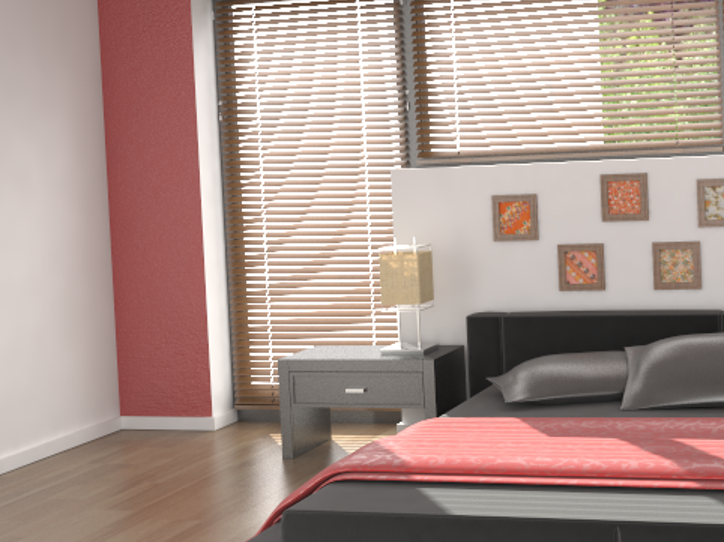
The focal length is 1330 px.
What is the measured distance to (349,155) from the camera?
6.31m

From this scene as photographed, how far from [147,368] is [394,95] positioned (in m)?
1.79

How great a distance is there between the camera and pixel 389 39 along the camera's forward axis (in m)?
6.23

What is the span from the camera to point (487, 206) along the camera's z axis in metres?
5.77

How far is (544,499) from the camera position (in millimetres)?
3589

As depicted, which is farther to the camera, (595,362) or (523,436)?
(595,362)

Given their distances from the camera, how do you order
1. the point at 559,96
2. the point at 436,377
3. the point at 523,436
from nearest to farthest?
the point at 523,436 < the point at 436,377 < the point at 559,96

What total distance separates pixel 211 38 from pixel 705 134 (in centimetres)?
243

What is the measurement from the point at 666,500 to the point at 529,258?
2.33m

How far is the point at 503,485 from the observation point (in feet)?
12.4

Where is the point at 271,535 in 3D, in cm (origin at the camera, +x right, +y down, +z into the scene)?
(-25, 75, 389)

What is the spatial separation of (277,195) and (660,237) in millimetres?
1932

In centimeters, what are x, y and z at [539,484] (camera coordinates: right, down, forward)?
(49, 59, 369)

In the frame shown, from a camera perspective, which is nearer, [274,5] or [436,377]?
[436,377]

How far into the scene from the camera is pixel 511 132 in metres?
6.00

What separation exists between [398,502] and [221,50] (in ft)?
11.2

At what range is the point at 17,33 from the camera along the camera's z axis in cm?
597

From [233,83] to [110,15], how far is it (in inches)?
26.2

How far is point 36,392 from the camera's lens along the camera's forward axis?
6.09m

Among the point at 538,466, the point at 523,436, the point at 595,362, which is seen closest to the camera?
the point at 538,466

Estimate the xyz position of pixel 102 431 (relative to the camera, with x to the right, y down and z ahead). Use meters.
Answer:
(-1.21, 0.75, 6.51)

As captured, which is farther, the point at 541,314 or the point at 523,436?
the point at 541,314

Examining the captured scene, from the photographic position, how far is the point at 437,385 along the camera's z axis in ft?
18.0
